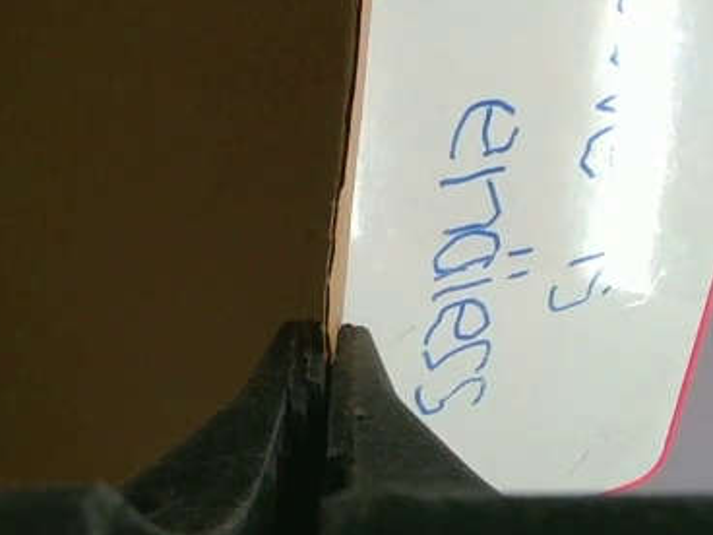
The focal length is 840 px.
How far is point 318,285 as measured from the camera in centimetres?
15.5

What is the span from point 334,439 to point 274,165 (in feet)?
0.226

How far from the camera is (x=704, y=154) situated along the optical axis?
1.530ft

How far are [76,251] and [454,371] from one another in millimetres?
315

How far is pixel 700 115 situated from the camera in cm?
45.0

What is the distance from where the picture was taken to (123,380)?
0.176 meters

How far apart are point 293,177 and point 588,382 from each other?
40.8 centimetres

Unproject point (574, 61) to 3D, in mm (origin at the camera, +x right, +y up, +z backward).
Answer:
(103, 98, -394)

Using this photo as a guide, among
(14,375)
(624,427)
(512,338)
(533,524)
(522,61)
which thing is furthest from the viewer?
(624,427)

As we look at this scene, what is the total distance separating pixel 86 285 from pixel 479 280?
0.945ft

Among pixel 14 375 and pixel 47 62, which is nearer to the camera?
pixel 47 62

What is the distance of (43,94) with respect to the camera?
0.158m

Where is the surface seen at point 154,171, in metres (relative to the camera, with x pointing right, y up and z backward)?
(-0.038, 0.018, -0.157)

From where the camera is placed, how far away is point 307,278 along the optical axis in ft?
0.508

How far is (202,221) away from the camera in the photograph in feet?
0.518

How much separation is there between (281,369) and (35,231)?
80 mm

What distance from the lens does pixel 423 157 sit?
0.379 m

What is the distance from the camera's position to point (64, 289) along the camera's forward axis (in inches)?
6.81

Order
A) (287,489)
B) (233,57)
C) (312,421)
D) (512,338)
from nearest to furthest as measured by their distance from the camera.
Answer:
1. (287,489)
2. (312,421)
3. (233,57)
4. (512,338)

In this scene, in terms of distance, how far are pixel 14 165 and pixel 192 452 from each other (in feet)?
0.332

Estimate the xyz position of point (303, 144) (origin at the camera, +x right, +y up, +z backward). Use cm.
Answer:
(-0.9, 2.2, -14.7)

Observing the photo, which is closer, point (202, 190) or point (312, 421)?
point (312, 421)

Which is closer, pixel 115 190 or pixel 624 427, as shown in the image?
pixel 115 190
